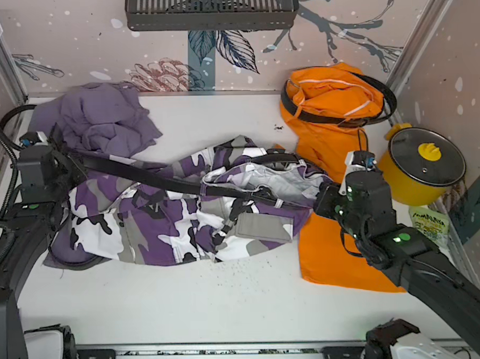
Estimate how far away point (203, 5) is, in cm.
107.3
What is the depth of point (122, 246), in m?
0.87
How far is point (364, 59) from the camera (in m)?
1.18
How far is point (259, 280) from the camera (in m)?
0.86
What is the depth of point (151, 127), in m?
1.14
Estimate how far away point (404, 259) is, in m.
0.56
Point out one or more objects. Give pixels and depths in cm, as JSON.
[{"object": "black belt on orange trousers", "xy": [372, 119], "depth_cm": 110.1}, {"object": "black hanging wire basket", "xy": [154, 2], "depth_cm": 95.8}]
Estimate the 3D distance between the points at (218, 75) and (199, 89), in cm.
8.4
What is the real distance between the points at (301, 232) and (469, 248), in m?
0.42
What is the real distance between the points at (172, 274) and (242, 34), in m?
0.69
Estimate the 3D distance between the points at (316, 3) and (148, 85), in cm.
55.6
